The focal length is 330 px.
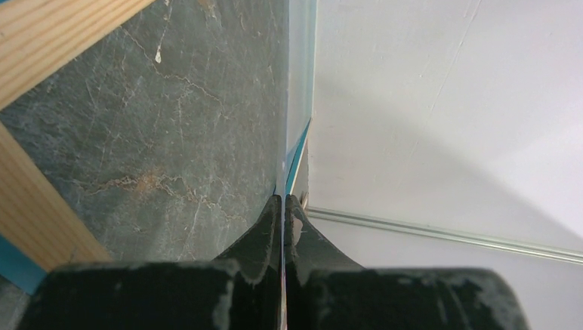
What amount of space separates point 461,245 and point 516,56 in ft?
2.195

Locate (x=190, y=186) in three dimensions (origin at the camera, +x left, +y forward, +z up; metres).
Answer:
(0.059, 0.190, -0.013)

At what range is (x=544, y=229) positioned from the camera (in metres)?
0.872

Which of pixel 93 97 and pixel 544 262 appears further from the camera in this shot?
pixel 544 262

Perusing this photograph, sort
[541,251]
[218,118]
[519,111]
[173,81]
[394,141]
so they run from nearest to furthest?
[173,81]
[218,118]
[519,111]
[394,141]
[541,251]

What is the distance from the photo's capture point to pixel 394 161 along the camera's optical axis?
2.526ft

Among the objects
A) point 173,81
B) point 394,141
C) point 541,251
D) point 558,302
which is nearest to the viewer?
point 173,81

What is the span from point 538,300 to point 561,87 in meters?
0.668

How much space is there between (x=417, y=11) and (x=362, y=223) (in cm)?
70.5

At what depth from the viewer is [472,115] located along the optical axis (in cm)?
60.9

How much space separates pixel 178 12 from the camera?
15.0cm

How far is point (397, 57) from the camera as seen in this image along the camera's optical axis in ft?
1.760

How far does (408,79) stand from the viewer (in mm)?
569

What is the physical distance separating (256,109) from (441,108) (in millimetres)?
443

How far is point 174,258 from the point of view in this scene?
0.182 m

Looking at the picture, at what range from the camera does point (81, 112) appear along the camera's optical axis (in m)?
0.104

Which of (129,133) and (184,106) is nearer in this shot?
(129,133)

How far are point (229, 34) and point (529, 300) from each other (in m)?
1.082

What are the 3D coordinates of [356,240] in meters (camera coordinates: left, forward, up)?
(-0.202, 1.025, -0.236)

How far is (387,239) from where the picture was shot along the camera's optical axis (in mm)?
1022

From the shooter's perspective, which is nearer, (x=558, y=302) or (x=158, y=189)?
(x=158, y=189)

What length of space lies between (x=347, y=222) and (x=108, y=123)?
3.226ft

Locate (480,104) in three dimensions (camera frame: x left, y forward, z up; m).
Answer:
(-0.338, 0.582, 0.108)
